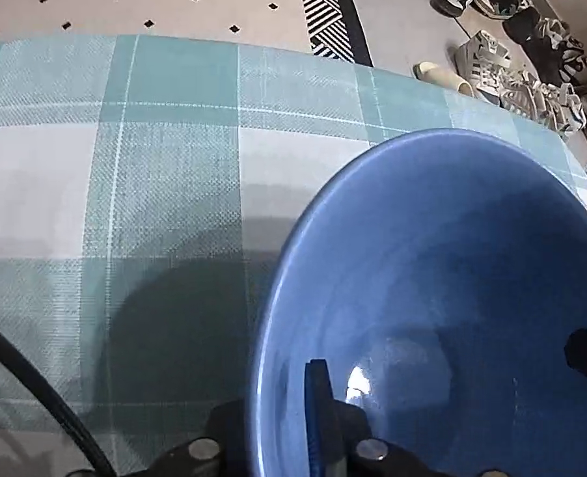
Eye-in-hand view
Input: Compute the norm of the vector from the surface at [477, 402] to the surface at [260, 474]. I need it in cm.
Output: about 14.0 cm
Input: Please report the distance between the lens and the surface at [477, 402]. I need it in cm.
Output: about 16.6 cm
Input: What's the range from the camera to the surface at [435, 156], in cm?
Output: about 13.3 cm
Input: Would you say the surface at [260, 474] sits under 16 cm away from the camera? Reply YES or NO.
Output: YES
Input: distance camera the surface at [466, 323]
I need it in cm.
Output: about 17.7 cm
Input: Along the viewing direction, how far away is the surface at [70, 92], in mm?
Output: about 182 mm
